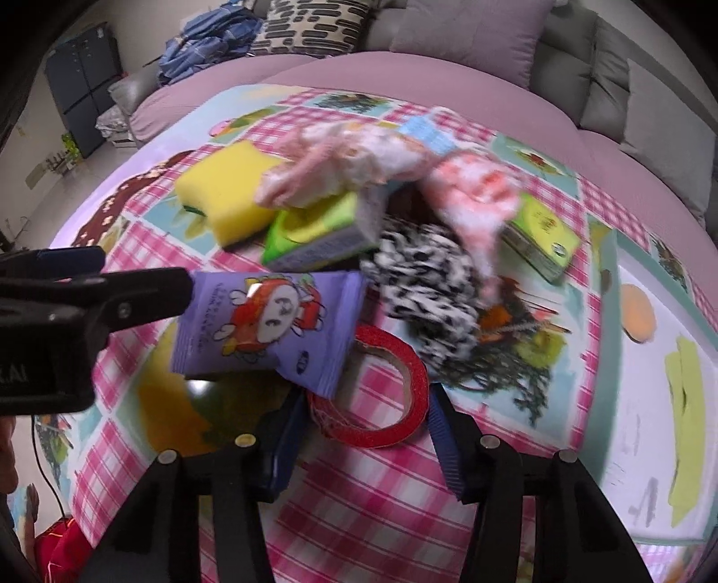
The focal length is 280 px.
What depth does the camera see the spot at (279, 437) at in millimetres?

77 millimeters.

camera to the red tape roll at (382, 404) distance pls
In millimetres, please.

About 126 millimeters.

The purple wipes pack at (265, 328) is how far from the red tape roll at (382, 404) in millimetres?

Roughly 64 millimeters in a straight line.

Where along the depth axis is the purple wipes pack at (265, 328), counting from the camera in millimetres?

The depth is 114 millimeters.

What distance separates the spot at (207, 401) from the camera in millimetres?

That's 124 millimeters.

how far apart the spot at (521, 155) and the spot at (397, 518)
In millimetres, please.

About 355 millimeters, straight-line.

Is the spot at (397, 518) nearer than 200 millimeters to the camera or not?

Yes.

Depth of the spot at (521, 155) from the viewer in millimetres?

Looks like 242 millimeters.

